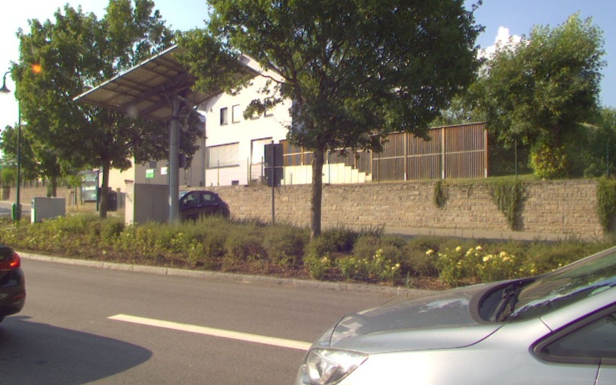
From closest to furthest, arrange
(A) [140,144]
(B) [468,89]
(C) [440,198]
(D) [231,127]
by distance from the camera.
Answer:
(B) [468,89]
(A) [140,144]
(C) [440,198]
(D) [231,127]

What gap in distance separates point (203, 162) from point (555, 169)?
41.7 m

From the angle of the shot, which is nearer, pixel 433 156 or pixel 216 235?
pixel 216 235

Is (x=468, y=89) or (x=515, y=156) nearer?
(x=468, y=89)

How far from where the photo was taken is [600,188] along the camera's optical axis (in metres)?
20.0

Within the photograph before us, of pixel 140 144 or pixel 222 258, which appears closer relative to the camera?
pixel 222 258

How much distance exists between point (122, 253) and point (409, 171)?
18.4 metres

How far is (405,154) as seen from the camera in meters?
28.0

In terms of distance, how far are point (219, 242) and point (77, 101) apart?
29.0 ft

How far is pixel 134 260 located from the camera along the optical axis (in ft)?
37.0

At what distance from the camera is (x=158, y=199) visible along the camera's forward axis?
15554mm

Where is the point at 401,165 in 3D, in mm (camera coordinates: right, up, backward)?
(4777, 1314, -28127)

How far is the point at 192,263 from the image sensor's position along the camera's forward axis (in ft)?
34.5

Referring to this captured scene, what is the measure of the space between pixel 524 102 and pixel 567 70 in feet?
5.54

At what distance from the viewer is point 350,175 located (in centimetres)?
3079

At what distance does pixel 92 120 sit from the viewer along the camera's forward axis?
1842 centimetres

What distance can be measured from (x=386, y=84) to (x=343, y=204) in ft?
58.9

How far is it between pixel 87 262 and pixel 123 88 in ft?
16.1

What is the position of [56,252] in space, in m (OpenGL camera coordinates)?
(-6.43, -1.48, -12.90)

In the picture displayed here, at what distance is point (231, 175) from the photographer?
41553mm

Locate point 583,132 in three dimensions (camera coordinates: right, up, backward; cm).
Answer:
(1264, 267, -2602)

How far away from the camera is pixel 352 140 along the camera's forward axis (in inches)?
499

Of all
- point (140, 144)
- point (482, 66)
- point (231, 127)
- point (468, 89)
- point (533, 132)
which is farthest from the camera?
point (231, 127)
